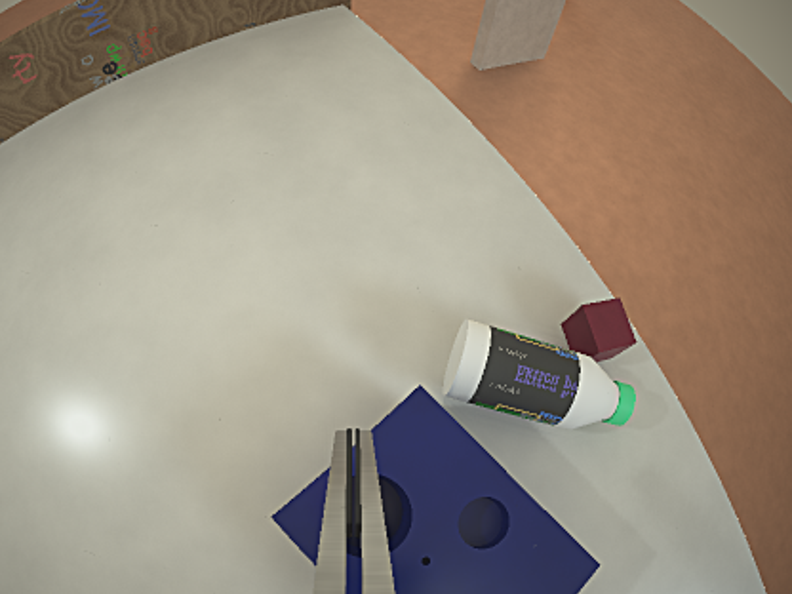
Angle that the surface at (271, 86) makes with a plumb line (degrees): 90
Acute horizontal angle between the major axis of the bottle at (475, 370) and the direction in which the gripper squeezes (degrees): 17
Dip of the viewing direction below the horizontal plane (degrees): 64
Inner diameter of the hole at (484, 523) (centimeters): 3
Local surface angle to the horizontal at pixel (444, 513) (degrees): 0
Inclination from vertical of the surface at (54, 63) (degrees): 0
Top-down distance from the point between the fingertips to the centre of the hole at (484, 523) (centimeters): 8
